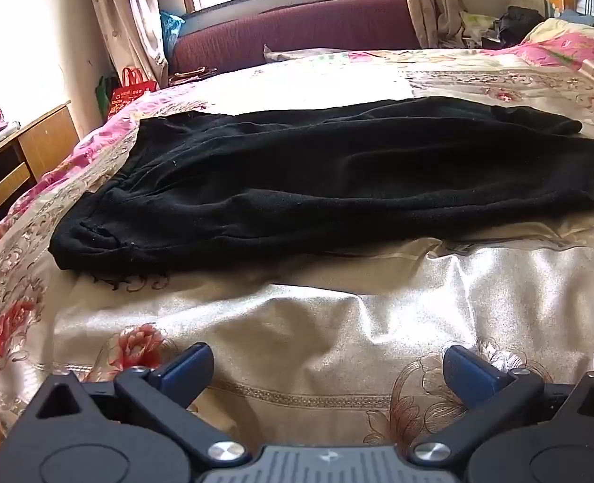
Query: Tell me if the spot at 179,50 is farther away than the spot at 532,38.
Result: yes
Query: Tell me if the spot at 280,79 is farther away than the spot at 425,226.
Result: yes
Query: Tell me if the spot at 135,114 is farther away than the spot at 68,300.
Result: yes
